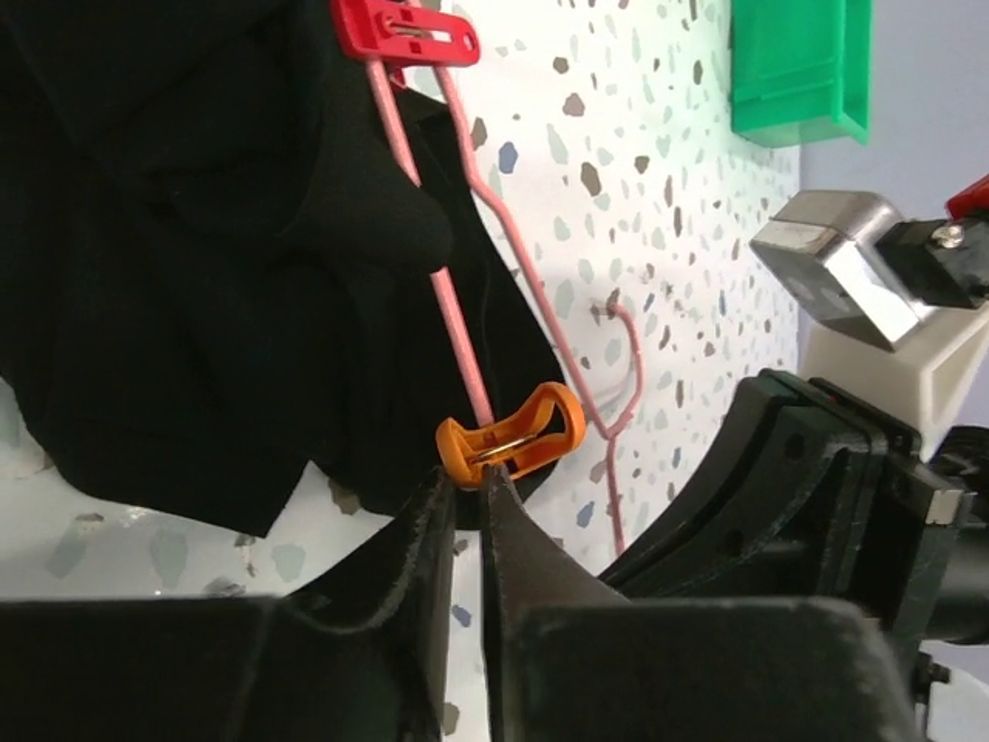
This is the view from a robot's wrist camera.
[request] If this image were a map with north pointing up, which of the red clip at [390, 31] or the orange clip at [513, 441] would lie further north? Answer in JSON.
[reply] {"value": "the red clip"}
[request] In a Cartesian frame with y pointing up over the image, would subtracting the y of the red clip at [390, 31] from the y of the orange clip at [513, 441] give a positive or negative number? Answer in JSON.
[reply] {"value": "negative"}
